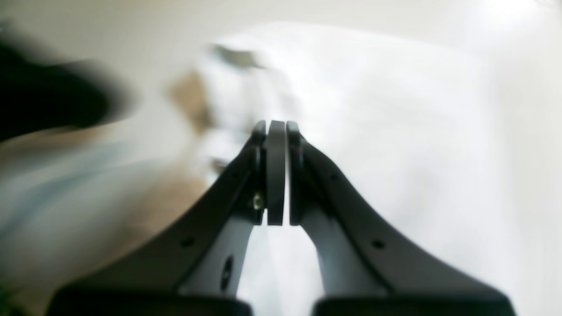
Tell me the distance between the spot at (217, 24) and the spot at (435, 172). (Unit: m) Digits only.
0.297
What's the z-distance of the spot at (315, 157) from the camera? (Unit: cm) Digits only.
9.3
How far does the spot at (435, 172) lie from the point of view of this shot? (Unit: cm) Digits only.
23.3
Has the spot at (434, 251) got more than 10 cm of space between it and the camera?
yes
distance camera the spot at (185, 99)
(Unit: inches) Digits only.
9.5
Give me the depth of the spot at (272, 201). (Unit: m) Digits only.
0.095
